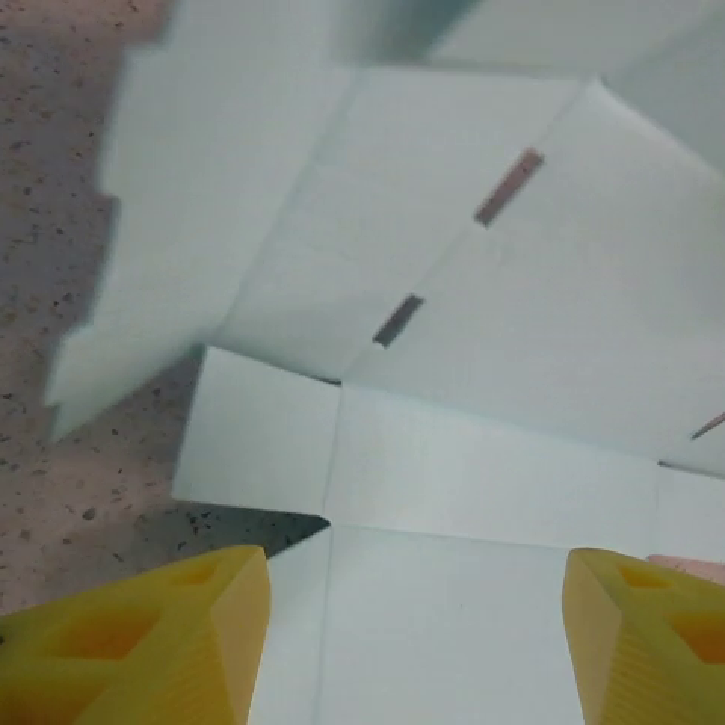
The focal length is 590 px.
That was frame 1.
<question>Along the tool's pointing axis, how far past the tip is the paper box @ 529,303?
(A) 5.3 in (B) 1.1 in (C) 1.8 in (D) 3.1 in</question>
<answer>(D) 3.1 in</answer>
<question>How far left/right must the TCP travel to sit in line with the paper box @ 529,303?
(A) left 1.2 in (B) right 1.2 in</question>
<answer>(B) right 1.2 in</answer>
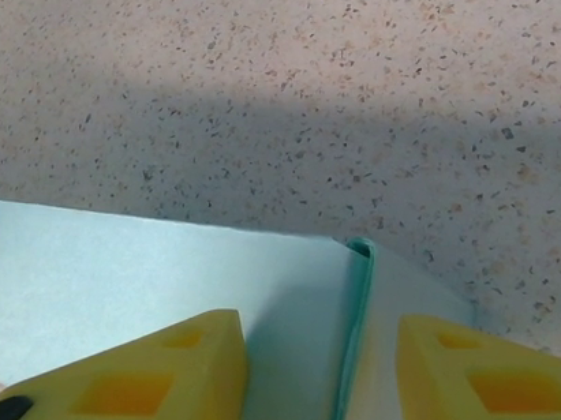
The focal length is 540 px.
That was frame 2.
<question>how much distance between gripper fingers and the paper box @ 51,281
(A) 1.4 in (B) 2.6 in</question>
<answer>(B) 2.6 in</answer>
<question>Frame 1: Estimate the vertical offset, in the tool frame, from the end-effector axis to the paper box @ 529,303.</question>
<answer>Up 0.6 in.</answer>
